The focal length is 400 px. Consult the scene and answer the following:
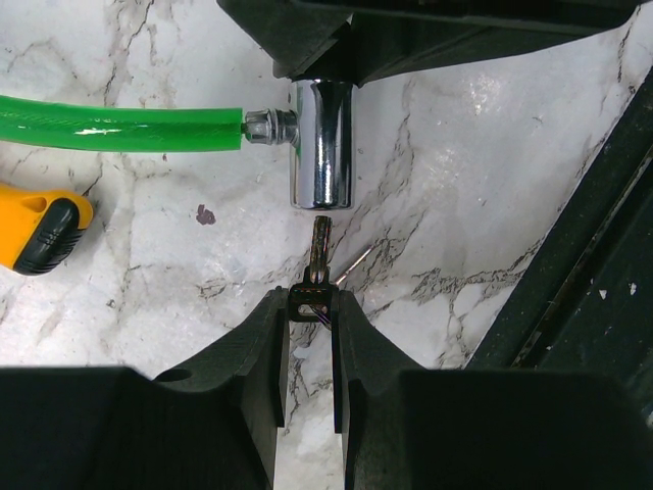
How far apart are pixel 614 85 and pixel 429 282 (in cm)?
11.5

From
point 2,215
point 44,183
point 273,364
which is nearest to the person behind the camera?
point 273,364

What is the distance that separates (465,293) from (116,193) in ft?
0.533

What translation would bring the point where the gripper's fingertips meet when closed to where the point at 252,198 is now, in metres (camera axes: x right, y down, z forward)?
(-0.027, -0.041, 0.026)

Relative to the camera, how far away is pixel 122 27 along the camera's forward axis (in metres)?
0.162

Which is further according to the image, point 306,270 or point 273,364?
point 306,270

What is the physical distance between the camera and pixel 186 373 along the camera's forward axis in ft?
0.239

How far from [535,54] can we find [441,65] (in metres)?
0.094

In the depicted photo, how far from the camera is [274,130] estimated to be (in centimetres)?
12.0

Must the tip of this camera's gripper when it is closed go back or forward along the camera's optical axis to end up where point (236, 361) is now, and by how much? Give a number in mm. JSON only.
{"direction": "back", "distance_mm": 69}

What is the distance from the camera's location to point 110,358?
0.187m

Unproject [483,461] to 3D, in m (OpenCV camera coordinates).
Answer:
(0.011, 0.016, 0.030)

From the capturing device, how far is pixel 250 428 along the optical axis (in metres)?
0.063

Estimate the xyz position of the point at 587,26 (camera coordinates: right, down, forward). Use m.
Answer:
(0.040, -0.035, 0.062)

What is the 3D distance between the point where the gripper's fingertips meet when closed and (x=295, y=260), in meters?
0.035

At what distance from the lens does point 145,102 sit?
167mm

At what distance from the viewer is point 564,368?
192 millimetres

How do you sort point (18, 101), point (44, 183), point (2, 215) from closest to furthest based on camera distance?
point (18, 101) < point (2, 215) < point (44, 183)

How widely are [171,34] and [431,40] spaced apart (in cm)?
12.4

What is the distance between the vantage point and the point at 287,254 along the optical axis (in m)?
0.179

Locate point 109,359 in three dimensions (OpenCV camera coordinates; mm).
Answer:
(-104, 52, 187)

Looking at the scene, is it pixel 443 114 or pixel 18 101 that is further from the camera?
pixel 443 114

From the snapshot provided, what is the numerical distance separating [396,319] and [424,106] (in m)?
0.095

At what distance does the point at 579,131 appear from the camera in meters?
0.171

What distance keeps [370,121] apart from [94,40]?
11.9cm

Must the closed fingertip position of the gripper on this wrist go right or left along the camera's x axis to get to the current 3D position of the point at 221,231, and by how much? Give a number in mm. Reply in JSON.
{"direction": "left", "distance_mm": 41}

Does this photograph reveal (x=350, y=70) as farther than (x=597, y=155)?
No
